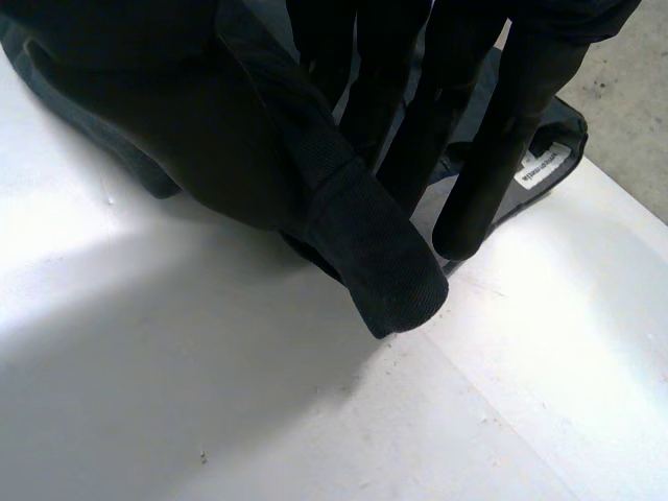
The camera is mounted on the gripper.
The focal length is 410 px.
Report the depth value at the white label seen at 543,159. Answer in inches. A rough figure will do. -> 14 in
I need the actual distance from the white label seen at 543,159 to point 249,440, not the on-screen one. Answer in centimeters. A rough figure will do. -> 33 cm
